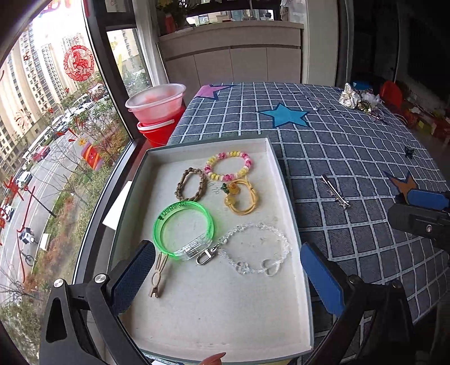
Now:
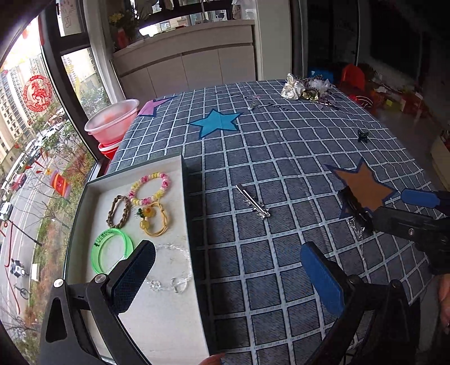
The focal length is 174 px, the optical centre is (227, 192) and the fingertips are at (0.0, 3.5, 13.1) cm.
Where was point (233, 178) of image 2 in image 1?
[314, 169]
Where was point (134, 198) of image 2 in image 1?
[211, 172]
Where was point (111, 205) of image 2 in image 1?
[181, 177]
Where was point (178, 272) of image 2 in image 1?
[270, 253]
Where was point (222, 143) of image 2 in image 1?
[297, 136]
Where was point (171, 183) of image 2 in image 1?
[253, 164]
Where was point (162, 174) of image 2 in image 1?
[244, 153]
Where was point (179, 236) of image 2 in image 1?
[269, 216]
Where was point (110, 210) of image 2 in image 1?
[179, 182]
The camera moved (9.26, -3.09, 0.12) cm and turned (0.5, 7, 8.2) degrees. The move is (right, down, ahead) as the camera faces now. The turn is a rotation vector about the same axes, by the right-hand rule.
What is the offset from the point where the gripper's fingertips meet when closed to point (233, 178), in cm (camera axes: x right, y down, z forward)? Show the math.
Match in image 1: (314, 169)
Lens distortion: too large to triangulate
Depth ≈ 26.6 cm
Right of the camera = (x − centre x) × depth / focal length = (233 − 227) × 26.6 / 174 = 0.9 cm
Down from the camera = (y − centre y) × depth / focal length = (178 − 192) × 26.6 / 174 = -2.1 cm
Offset = (right, down, depth) − fingertips = (0.9, -2.1, 26.6) − (0.0, 3.5, 13.1) = (0.9, -5.6, 13.5) cm
Between the fingers? no
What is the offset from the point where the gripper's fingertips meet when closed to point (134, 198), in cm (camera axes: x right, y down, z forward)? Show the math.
Match in image 1: (211, 172)
Lens distortion: too large to triangulate
Depth ≈ 25.4 cm
Right of the camera ≈ -15.1 cm
Down from the camera ≈ 1.0 cm
Offset = (right, down, depth) − fingertips = (-15.1, 1.0, 25.4) − (0.0, 3.5, 13.1) = (-15.1, -2.5, 12.3) cm
Between the fingers? no
